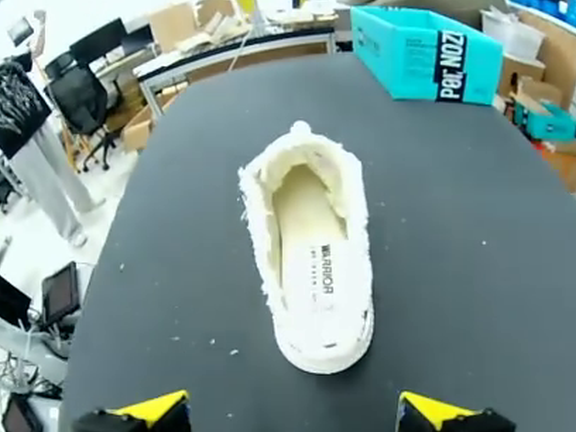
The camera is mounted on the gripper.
Along the viewing direction, how far away is the pale insole at (305, 206)?
268 millimetres.
Which is closer to the camera if you compare the spot at (372, 243) and the spot at (322, 359)?
The spot at (322, 359).
depth of the spot at (386, 220)
296 millimetres.
Need depth of the spot at (492, 237) from the camera.
260 millimetres.
Which sits closer to the camera, the spot at (511, 133) or the spot at (202, 243), in this frame?
The spot at (202, 243).
